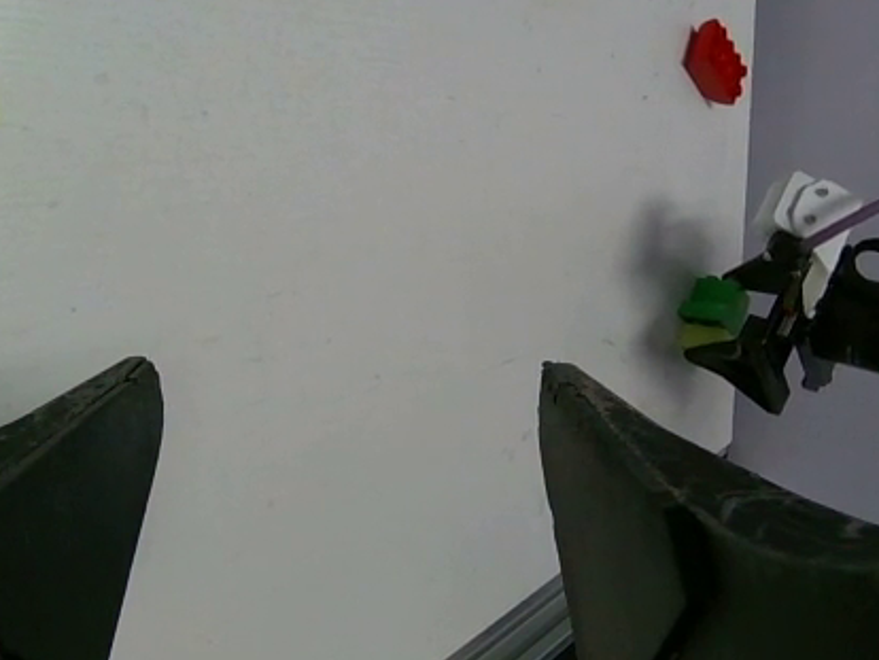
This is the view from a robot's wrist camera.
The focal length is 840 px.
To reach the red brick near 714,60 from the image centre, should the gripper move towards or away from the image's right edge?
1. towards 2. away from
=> 1
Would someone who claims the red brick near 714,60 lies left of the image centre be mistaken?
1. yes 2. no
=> 1
